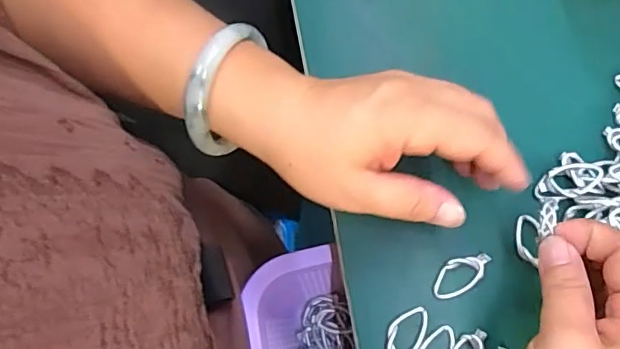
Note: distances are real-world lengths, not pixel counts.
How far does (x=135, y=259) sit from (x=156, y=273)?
1.1 cm

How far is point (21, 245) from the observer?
178mm

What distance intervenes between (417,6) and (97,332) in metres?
0.251

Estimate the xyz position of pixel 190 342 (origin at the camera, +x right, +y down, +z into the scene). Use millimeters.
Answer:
(-44, 66, 215)

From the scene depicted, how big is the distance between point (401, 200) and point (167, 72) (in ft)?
0.444

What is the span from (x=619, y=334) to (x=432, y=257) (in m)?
0.112

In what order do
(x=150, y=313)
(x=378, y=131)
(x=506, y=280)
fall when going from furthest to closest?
1. (x=506, y=280)
2. (x=378, y=131)
3. (x=150, y=313)

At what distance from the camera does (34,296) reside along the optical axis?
0.176m

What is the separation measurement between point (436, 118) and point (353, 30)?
12.7 cm

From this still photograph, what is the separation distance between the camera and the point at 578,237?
21.6 centimetres

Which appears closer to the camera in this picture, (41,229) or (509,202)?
(41,229)

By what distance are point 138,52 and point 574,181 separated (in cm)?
24.3

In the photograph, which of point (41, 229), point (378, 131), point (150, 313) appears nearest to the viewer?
point (41, 229)

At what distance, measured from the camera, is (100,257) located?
19.5 cm

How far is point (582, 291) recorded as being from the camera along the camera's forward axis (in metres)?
0.205

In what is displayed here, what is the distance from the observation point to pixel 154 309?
0.675 feet

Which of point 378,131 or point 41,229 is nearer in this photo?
point 41,229

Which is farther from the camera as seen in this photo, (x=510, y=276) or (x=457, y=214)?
(x=510, y=276)

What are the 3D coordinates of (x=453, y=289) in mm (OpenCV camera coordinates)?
(82, 65, 277)

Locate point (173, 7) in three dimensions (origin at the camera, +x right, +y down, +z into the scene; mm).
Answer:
(-64, -83, 275)

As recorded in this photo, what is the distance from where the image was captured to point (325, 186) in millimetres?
244

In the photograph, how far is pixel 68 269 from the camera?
0.607ft

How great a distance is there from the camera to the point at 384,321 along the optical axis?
278 millimetres
